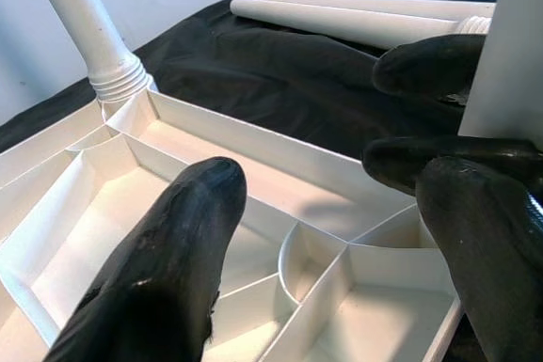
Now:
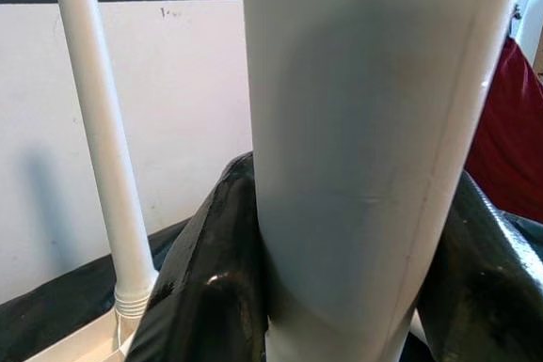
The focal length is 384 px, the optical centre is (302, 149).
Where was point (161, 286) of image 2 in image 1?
on the gripper
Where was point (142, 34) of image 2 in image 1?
out of view
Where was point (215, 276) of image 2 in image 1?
moved
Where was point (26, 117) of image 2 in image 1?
out of view
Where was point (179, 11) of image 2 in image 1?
out of view
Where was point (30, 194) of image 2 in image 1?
out of view
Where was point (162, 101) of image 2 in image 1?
out of view
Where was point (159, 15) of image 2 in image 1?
out of view
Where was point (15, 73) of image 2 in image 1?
out of view
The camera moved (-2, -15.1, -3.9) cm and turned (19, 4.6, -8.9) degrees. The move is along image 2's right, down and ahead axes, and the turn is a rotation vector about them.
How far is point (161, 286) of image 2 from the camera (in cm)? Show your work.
Same point in image 1: it moves with the camera, so can't triangulate
Estimated depth ~ 5.8 cm
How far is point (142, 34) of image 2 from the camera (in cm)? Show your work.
Same point in image 1: out of view, so can't triangulate
Estimated depth ~ 51.8 cm
